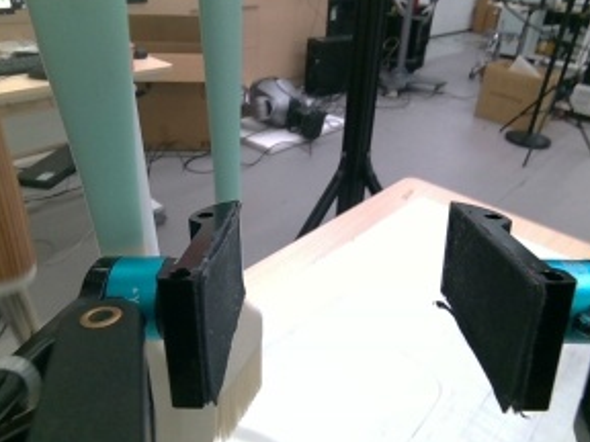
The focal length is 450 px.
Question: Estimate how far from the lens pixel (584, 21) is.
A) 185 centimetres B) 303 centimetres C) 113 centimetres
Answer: B) 303 centimetres

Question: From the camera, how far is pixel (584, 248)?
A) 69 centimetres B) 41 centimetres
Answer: A) 69 centimetres

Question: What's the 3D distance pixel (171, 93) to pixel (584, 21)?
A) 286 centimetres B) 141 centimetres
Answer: A) 286 centimetres

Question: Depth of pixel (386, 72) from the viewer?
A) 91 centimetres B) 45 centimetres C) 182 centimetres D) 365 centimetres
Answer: D) 365 centimetres

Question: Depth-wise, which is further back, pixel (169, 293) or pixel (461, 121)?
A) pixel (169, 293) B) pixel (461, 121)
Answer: B) pixel (461, 121)

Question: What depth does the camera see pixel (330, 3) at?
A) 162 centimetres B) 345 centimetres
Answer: B) 345 centimetres

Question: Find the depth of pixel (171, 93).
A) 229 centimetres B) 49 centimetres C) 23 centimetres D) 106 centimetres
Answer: A) 229 centimetres

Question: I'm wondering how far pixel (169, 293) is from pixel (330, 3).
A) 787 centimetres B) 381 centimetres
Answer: B) 381 centimetres

